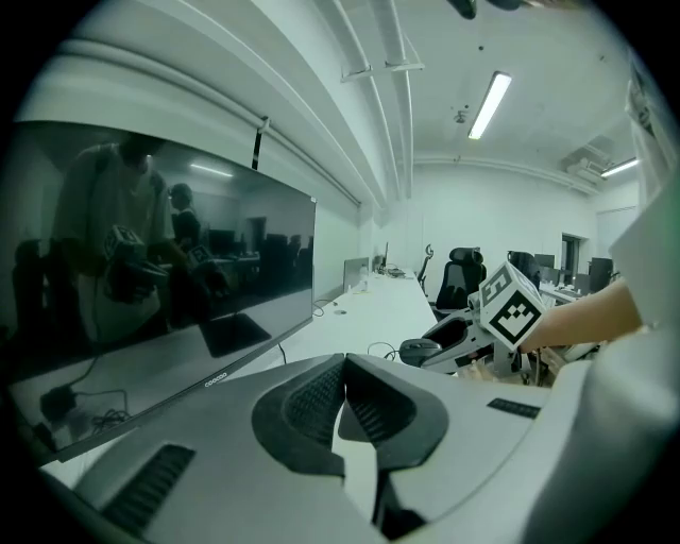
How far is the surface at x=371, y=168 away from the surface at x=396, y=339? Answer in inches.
about 68.9 inches
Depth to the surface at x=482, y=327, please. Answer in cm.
about 16.9 centimeters
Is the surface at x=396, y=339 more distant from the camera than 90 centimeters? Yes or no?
no
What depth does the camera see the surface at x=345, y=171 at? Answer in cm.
about 132.5 centimeters
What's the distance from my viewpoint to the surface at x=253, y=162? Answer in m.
about 0.657 meters
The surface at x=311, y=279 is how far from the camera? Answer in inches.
about 18.2 inches
